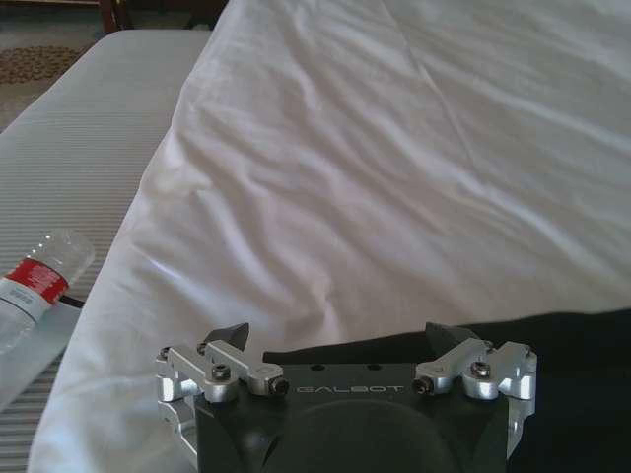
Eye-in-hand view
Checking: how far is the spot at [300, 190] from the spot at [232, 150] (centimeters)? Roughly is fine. 11
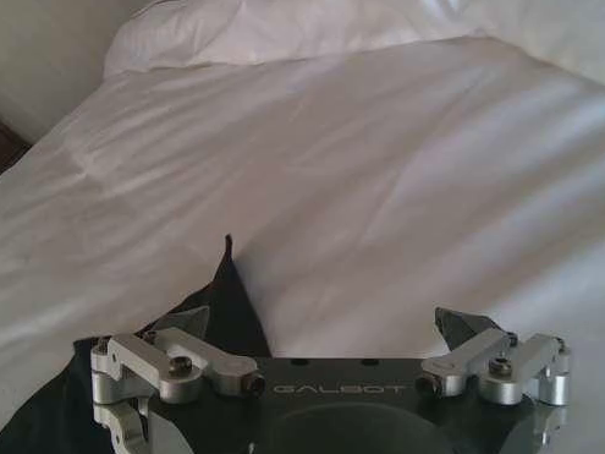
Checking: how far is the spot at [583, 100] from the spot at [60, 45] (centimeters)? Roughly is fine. 347
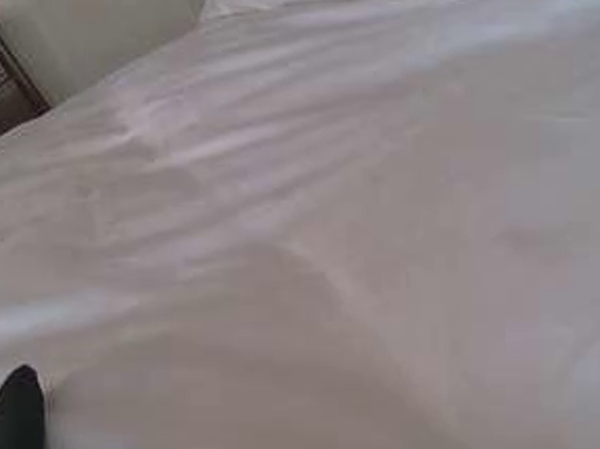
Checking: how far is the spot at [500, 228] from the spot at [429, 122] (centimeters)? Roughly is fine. 15
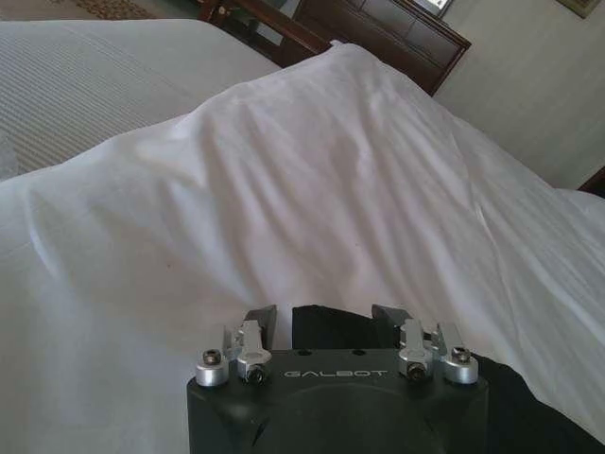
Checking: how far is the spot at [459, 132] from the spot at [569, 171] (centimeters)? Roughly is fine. 279
